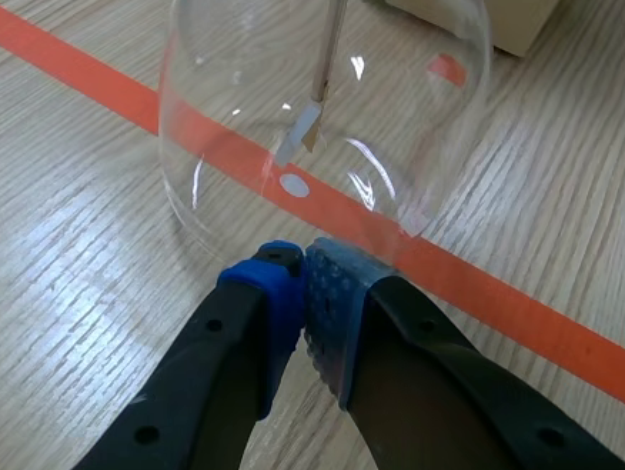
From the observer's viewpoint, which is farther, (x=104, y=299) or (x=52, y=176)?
(x=52, y=176)

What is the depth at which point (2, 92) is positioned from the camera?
214 mm

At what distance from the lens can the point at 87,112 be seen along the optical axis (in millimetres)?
215

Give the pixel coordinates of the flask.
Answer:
[327,75]

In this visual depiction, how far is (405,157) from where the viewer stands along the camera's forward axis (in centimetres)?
23.2

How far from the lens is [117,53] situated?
24.0 centimetres

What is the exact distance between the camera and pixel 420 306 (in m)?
0.097

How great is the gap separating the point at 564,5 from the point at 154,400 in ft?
1.122

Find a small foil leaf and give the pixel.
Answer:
(300, 129)

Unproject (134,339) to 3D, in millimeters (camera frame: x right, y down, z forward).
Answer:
(-53, 31, 163)

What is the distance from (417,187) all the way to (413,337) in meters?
0.141

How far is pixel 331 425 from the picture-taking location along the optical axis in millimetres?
159

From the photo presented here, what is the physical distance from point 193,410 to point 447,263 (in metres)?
0.147

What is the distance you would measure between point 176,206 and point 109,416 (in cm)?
7.6

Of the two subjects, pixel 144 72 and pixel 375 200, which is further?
pixel 144 72

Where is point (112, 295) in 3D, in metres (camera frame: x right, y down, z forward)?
(-0.063, 0.019, 0.170)

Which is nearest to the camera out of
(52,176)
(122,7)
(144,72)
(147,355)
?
(147,355)

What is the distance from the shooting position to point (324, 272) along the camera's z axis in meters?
0.114

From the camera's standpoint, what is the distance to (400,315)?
9.4 centimetres
